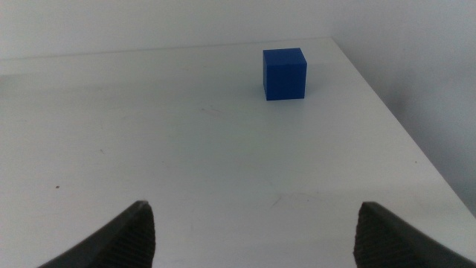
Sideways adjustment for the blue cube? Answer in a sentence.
The left-right offset of the blue cube with respect to the end effector is 5.3 cm to the right.
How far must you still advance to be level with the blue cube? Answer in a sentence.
Along where the gripper points, the separation between its tips and the blue cube is 32.7 cm.
